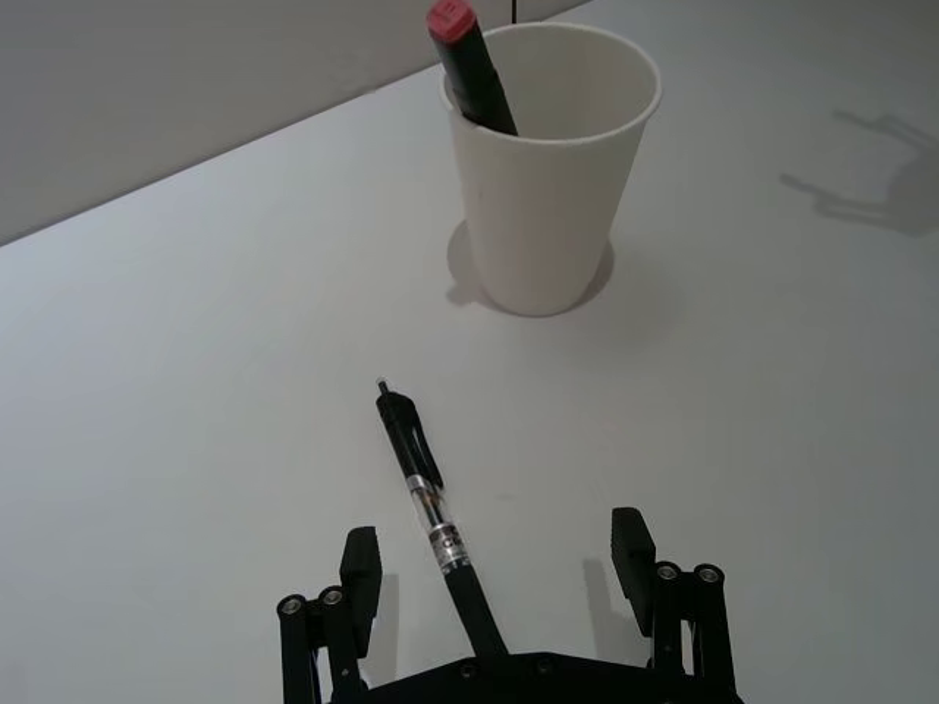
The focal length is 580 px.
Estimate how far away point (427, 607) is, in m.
0.230
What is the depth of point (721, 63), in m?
0.459
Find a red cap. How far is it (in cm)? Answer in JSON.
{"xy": [455, 21], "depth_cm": 18.0}
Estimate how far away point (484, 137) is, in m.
0.212
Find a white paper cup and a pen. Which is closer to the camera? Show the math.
White paper cup: at (543, 189), depth ≈ 22.6 cm
Pen: at (474, 81), depth ≈ 19.9 cm
Comparison: 19.9 < 22.6
Answer: pen
